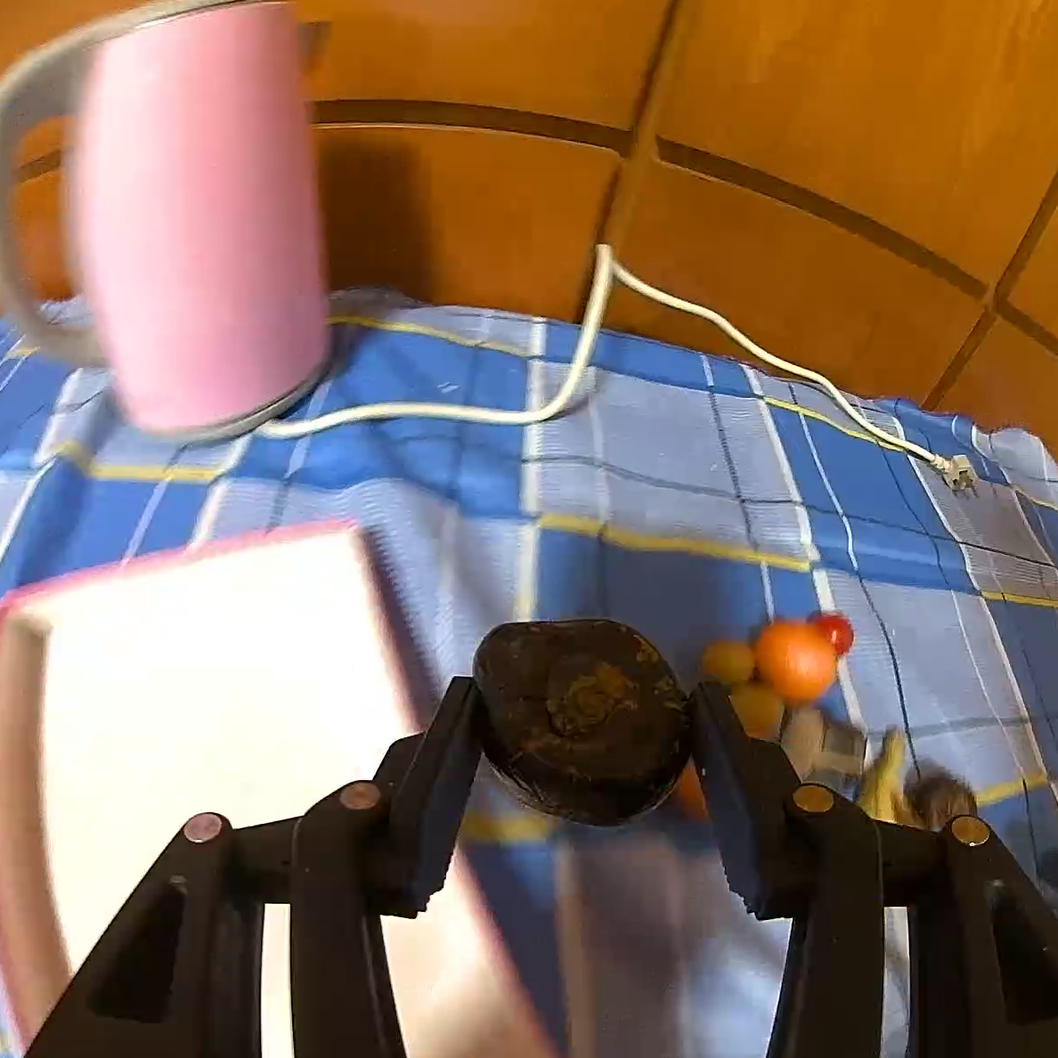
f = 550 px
[request] Find the true width of the dark wrinkled fruit @ (586, 707). No need to be exact.
[reply] 4cm.
[request] Which is further off, the pink kettle @ (190, 173) or the dark wrinkled fruit @ (586, 707)?
[A] the pink kettle [B] the dark wrinkled fruit
[reply] A
